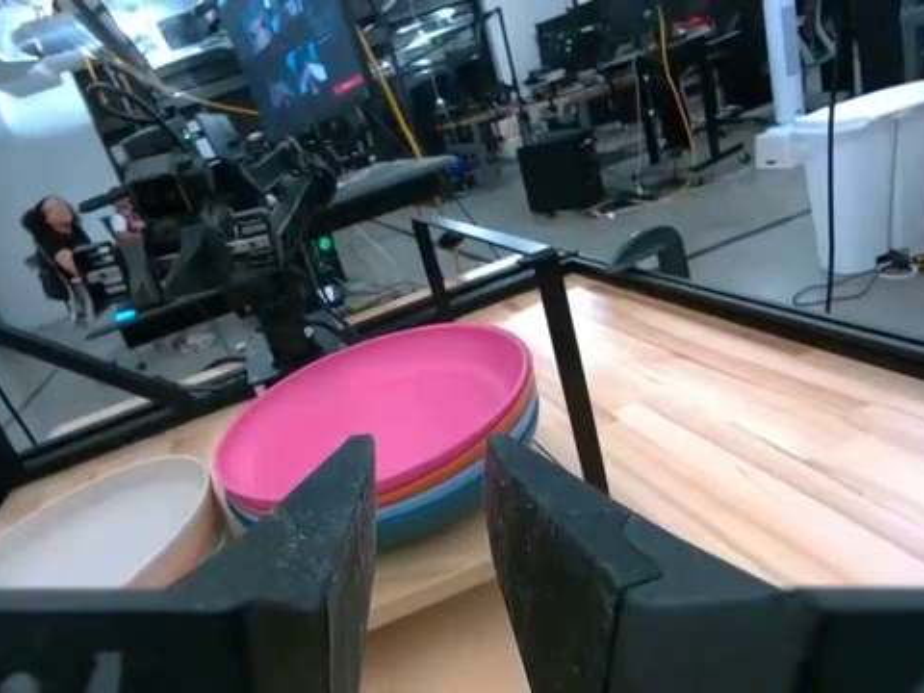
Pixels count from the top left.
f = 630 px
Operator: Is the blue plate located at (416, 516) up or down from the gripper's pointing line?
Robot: down
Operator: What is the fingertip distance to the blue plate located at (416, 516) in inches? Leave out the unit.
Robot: 7.1
